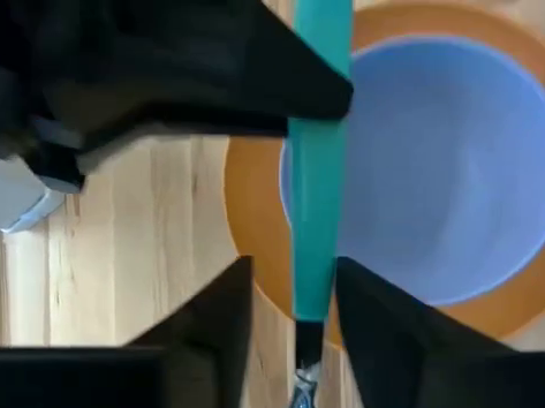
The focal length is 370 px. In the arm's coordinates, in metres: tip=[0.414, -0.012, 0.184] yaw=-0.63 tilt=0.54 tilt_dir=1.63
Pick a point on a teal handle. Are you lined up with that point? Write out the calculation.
Teal handle: pixel (313, 202)
Spot straight below the gripper: (301, 276)
Error right in the picture: about 0.006 m
Error up in the picture: about 0.021 m
Picture right, in the arm's axes = (cos(yaw), sin(yaw)) = (cos(-0.63), sin(-0.63)) = (0.808, -0.589)
Picture up, in the arm's axes = (-sin(yaw), cos(yaw)) = (0.589, 0.808)
Move = error right * picture right + error up * picture up = 0.006 * (0.808, -0.589) + 0.021 * (0.589, 0.808) = (0.017, 0.013) m
New position = tip + move = (0.414, -0.012) + (0.017, 0.013) = (0.431, 0.001) m
Length of the move = sqrt(0.017^2 + 0.013^2) = 0.021 m
Lined up (within 0.02 m)? 0.021 >= 0.02, so no
